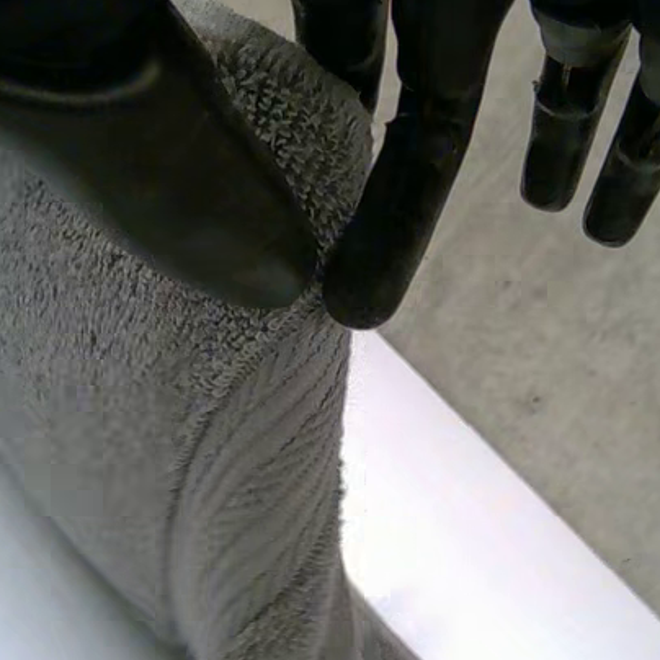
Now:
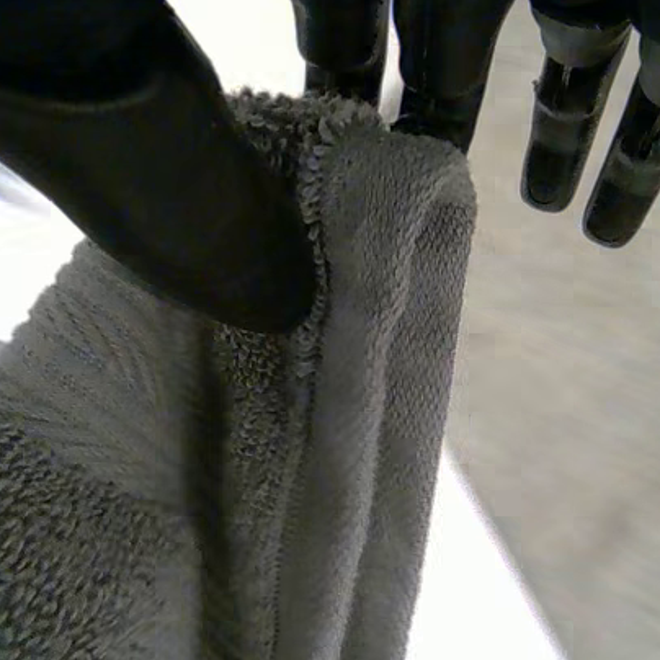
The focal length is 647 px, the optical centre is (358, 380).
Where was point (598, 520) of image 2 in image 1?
[427, 278]
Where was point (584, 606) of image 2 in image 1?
[432, 343]
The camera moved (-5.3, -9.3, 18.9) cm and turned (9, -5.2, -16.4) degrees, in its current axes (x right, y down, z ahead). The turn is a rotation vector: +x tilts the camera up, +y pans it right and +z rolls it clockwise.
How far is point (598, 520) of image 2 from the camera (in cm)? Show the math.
In image 1: (427, 278)
Lens distortion: small
Without the rotation = (427, 278) rotated by (-9, 5.2, 16.4) degrees = (497, 410)
Parallax in y = 410 - 520 = -110 px
Pixels from centre = 410 - 380 = 30 px
Depth = (focal length × move down - pixels from centre × move ahead) / parallax = (647 × (-9.3) - 30 × 18.9) / (-110) = (-6017.1 - 567) / (-110) = -6584.1 / (-110) = 59.9 cm
